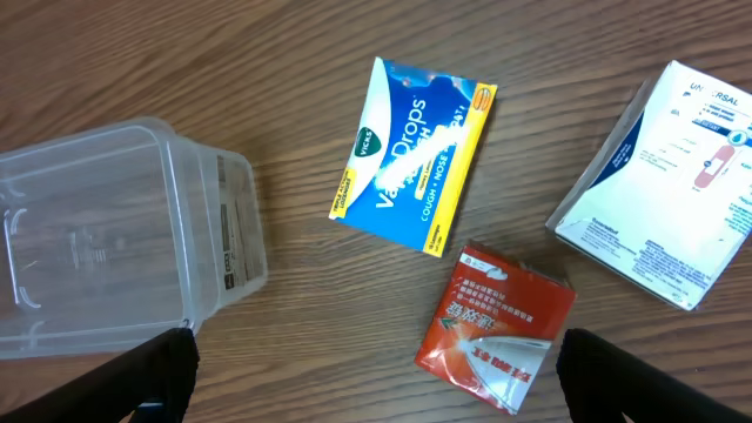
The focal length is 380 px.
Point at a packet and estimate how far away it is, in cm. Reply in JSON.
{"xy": [505, 306], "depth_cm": 23.3}
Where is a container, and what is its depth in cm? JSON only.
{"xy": [134, 254], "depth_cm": 34.8}
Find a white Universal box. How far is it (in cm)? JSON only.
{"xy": [653, 212], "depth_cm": 20.3}
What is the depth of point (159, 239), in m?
0.340
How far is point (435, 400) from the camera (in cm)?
27.7
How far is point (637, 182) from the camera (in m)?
0.206
